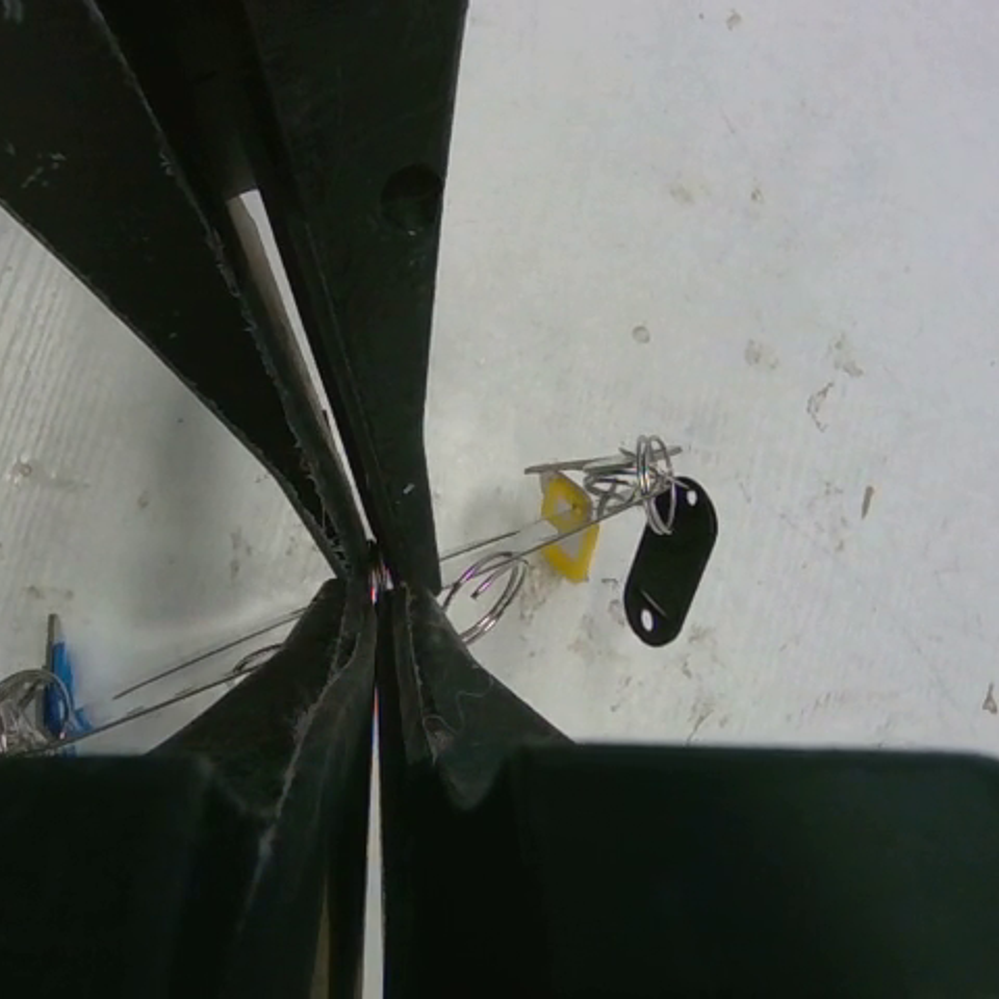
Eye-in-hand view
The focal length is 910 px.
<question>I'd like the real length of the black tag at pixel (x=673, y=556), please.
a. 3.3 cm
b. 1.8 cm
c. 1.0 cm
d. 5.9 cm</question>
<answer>d</answer>
